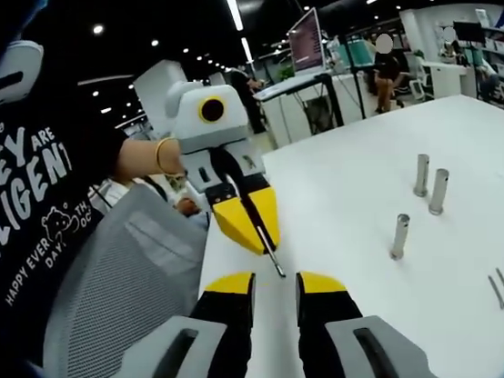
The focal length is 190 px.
distance camera to the spot at (x=332, y=141) - 48.4 cm
measured depth of the spot at (x=366, y=87) - 172.2 cm
further back: the spot at (x=381, y=141) or the spot at (x=338, y=75) - the spot at (x=338, y=75)
